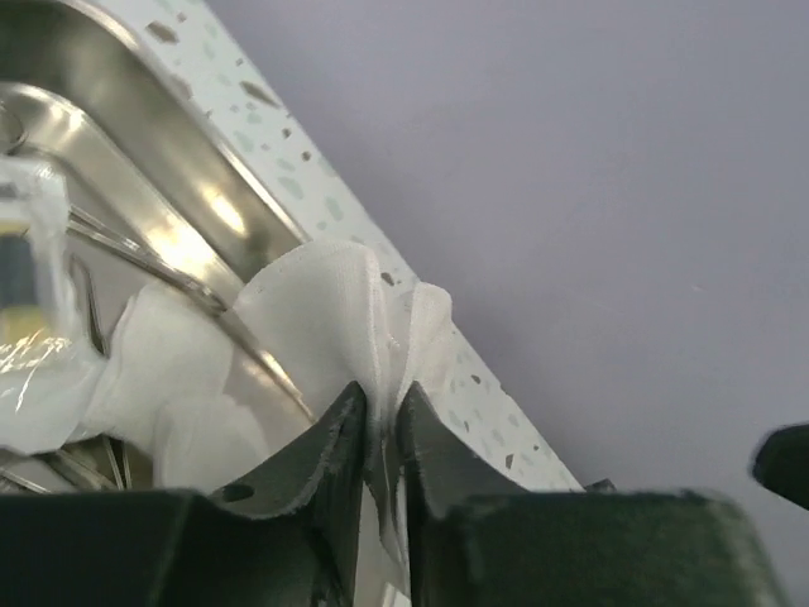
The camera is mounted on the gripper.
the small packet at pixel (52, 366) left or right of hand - left
